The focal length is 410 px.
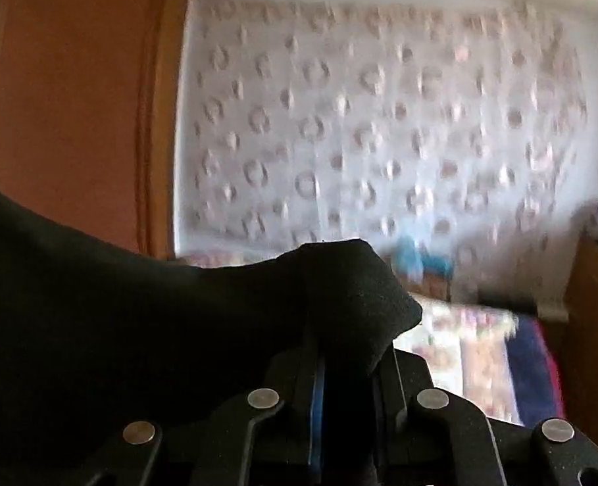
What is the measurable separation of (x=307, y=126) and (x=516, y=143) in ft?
3.714

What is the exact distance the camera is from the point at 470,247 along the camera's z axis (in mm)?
2100

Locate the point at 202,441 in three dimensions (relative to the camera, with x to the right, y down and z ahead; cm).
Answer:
(-1.9, 3.8, 7.1)

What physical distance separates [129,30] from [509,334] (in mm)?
1737

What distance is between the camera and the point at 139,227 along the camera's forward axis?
157.3 centimetres

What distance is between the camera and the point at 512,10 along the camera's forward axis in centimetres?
166.4

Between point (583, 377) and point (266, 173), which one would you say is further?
point (266, 173)

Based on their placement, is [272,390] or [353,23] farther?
[353,23]

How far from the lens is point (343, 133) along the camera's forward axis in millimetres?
2121

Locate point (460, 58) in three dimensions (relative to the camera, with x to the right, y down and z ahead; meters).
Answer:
(0.816, -0.950, 1.832)

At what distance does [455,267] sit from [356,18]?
1477mm

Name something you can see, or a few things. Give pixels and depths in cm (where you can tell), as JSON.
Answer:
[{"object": "wooden wardrobe", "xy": [40, 66], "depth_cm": 92.0}, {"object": "floral quilt", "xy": [468, 348], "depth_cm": 119.4}, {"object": "cloth", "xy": [99, 315]}]

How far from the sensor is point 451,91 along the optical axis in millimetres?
1897

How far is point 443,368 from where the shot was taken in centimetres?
109.3

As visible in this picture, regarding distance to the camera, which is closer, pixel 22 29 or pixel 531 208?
pixel 22 29

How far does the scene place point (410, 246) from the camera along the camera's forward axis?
214.4 centimetres

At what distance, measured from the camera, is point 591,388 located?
1.337 meters

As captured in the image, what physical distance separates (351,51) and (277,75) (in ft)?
1.405
